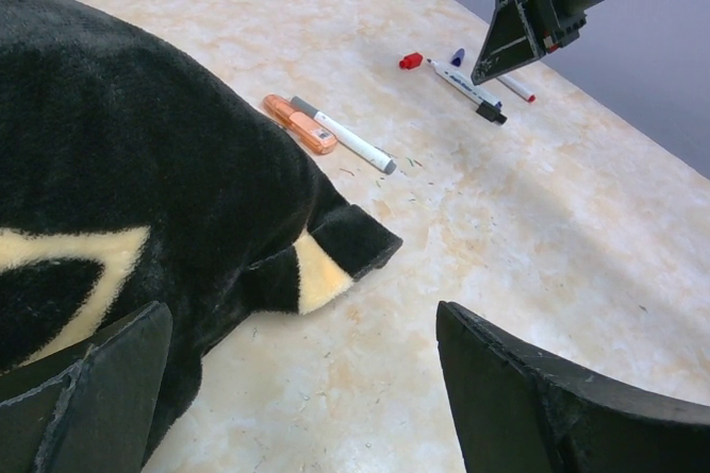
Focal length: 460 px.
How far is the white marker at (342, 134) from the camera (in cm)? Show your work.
Real size ≈ 12.1 cm
Edges: (291, 99), (394, 169)
Size in the image = √((394 − 291)² + (169 − 99)²) = 125 px
Depth = focal length × real size / size in the image = 460 × 12.1 / 125 = 44.5 cm
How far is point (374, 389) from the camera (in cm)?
29.3
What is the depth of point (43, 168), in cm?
12.9
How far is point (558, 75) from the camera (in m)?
0.634
